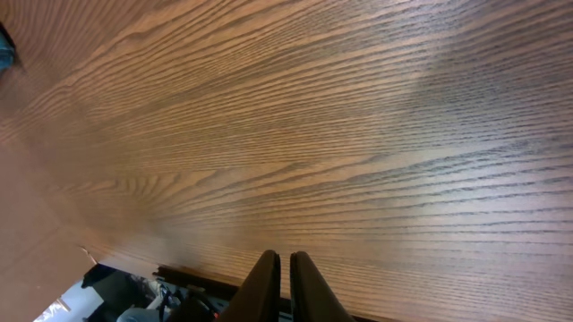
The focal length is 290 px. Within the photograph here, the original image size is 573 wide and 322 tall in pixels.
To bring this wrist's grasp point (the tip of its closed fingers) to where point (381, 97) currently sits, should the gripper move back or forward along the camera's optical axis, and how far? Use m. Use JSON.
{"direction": "forward", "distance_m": 0.097}

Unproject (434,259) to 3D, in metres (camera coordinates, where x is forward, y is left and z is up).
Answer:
(0.236, -0.123, -0.082)

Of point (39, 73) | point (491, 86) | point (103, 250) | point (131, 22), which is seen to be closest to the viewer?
point (491, 86)

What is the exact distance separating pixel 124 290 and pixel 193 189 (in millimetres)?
3966

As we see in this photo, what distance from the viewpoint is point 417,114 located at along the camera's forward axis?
0.185 meters

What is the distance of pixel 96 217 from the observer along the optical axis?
2.054 ft

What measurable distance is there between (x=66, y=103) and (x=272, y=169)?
35.3 cm

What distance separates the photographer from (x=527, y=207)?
180 millimetres

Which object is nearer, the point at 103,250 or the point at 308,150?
the point at 308,150

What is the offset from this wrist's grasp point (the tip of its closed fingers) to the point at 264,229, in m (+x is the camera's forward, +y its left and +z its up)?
(0.238, 0.022, -0.045)

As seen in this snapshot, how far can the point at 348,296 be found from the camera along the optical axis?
12.53 inches

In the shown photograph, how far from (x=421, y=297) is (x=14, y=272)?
0.910m

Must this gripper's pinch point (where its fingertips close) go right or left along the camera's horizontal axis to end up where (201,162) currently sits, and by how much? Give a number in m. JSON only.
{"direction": "left", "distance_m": 0.092}

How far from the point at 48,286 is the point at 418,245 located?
93.4 centimetres

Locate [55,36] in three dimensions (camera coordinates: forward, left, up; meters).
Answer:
(0.347, 0.276, 0.149)

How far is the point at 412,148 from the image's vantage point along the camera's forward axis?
0.651 ft

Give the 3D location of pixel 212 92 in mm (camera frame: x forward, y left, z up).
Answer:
(265, 65, 61)

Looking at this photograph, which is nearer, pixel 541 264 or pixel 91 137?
pixel 541 264

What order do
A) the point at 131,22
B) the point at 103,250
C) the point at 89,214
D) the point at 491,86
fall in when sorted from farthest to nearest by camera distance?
the point at 103,250 → the point at 89,214 → the point at 131,22 → the point at 491,86

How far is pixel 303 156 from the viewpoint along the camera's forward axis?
0.251 meters

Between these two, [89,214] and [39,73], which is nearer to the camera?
[39,73]

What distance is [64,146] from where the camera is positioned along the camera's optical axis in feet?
1.661

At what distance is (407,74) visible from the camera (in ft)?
0.579

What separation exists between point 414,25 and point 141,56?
25.1 cm

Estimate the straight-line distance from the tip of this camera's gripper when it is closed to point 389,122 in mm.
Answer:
139

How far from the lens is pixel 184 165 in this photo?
348mm

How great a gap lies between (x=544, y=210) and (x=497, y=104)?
0.076 metres
